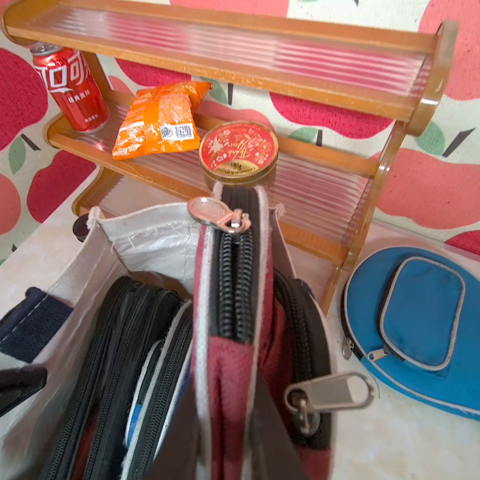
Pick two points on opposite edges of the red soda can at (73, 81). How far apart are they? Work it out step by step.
True span ≈ 6.4 cm
Edge pixels: (52, 95), (90, 72)
Apparent span = √((90 - 52)² + (95 - 72)²) = 44 px
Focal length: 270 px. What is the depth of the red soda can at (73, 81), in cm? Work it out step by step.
Depth = focal length × true span / apparent span = 270 × 6.4 / 44 = 39.3 cm
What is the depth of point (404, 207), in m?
0.460
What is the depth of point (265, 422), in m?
0.069
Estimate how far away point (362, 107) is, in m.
0.198
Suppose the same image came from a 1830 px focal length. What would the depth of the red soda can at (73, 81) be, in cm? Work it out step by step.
Depth = focal length × true span / apparent span = 1830 × 6.4 / 44 = 266.2 cm
